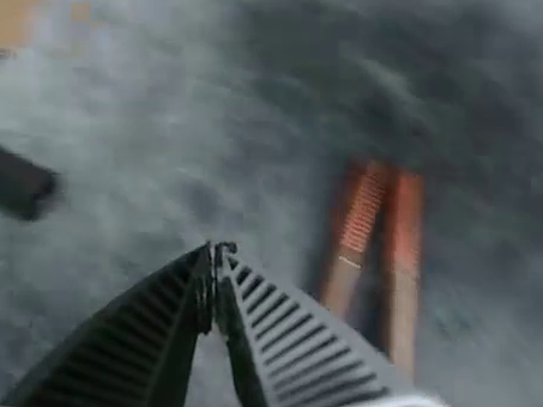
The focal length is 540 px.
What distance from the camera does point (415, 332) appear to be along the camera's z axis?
16.5 centimetres

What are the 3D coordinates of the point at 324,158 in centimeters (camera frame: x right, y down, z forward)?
(1.6, -1.4, 16.6)

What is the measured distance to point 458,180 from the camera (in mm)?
159

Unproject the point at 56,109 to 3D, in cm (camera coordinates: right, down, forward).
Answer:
(-7.5, -3.3, 18.6)

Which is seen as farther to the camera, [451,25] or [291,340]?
[451,25]

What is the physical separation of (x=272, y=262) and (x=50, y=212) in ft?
0.266

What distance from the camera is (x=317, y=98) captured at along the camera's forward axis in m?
0.166

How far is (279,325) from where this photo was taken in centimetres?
10.3

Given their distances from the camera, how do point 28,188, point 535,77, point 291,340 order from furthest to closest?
1. point 28,188
2. point 535,77
3. point 291,340

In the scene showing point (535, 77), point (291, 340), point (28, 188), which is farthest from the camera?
point (28, 188)

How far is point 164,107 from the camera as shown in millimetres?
177

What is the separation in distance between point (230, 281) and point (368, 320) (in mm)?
65

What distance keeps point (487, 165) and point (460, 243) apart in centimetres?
2.4

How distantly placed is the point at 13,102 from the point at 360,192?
0.127 m

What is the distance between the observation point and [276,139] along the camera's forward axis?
169 millimetres

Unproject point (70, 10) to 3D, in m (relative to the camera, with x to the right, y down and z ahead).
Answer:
(-0.070, -0.068, 0.184)

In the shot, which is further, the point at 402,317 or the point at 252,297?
the point at 402,317

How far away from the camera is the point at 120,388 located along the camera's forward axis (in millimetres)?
86

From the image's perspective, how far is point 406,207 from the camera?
0.157m

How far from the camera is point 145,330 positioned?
100mm

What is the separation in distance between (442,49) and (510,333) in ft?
0.273

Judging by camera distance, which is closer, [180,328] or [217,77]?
[180,328]
